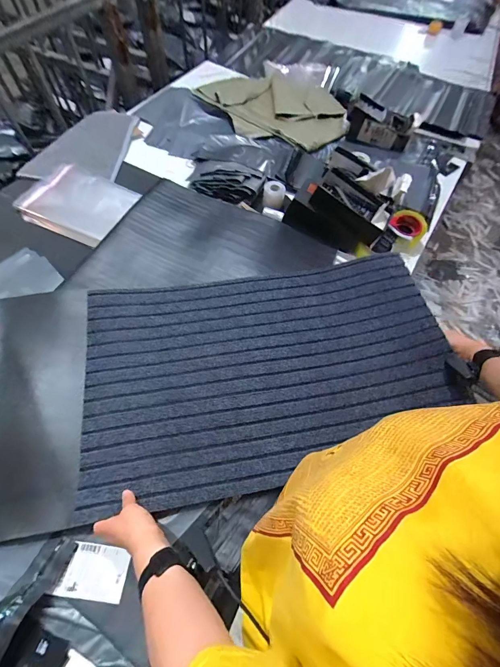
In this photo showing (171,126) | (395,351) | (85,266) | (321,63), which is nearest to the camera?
(395,351)

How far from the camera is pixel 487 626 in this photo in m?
0.14

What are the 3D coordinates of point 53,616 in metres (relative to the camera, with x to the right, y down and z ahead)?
(-0.324, 0.465, 0.512)

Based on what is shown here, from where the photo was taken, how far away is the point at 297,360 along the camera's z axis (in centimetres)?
71.9

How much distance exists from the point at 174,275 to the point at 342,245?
492 millimetres

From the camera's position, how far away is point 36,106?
1.90 meters

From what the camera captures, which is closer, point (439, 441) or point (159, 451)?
point (439, 441)

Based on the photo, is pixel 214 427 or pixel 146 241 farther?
pixel 146 241

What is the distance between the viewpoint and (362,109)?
1032mm

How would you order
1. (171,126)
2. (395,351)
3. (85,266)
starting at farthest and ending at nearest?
(171,126)
(85,266)
(395,351)

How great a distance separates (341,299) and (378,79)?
42.09 inches

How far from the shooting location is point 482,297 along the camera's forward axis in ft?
5.90

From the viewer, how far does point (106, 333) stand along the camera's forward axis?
720 mm

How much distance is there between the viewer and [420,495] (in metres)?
0.23

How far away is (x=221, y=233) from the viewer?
0.91 metres

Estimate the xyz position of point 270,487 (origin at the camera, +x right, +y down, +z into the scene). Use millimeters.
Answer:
(40, 297, 601)

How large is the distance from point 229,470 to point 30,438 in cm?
39.2

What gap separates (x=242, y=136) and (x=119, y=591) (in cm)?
130.8

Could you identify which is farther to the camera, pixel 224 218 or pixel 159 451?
pixel 224 218

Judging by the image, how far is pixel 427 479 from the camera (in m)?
0.23

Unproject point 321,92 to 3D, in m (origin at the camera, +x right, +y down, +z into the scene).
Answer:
(0.282, -0.954, 1.233)

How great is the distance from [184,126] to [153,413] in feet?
3.64

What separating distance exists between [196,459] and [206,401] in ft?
0.38
